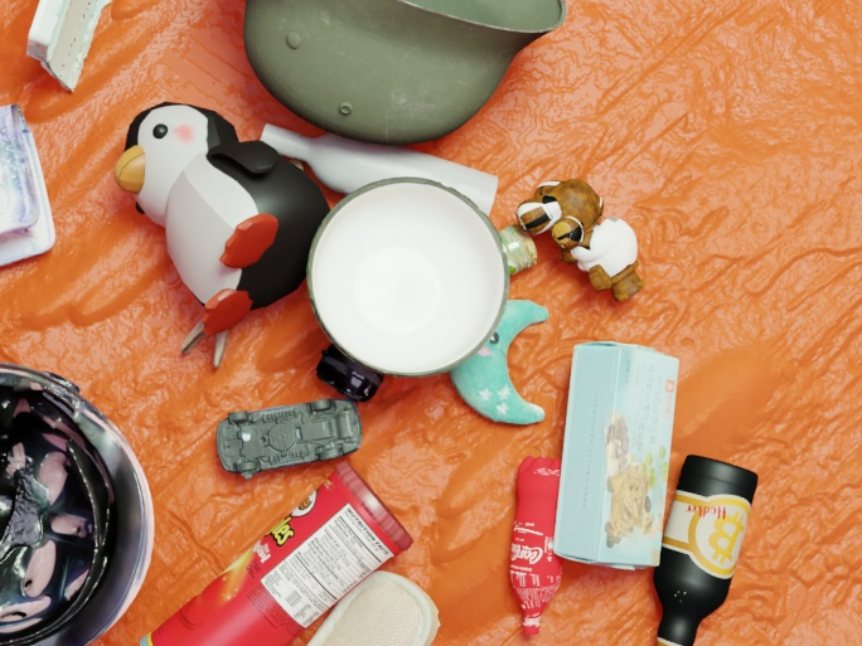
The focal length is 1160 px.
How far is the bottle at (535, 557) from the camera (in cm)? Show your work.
Opposite edges: (534, 456), (534, 635)
Actual size ~ 14.5 cm
Apparent size = 635 - 456 = 179 px
Depth = focal length * actual size / apparent size = 1160 * 14.5 / 179 = 94.0 cm
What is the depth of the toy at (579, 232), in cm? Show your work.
Opposite edges: (534, 193), (643, 284)
Actual size ~ 11.6 cm
Apparent size = sqrt((643 - 534)**2 + (284 - 193)**2) = 142 px
Depth = focal length * actual size / apparent size = 1160 * 11.6 / 142 = 94.8 cm
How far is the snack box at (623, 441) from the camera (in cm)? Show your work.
Opposite edges: (626, 343), (606, 566)
Actual size ~ 17.9 cm
Apparent size = sqrt((626 - 606)**2 + (566 - 343)**2) = 224 px
Depth = focal length * actual size / apparent size = 1160 * 17.9 / 224 = 92.7 cm
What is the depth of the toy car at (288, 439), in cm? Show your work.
Opposite edges: (217, 448), (361, 428)
Actual size ~ 11.9 cm
Apparent size = sqrt((361 - 217)**2 + (448 - 428)**2) = 145 px
Depth = focal length * actual size / apparent size = 1160 * 11.9 / 145 = 95.2 cm
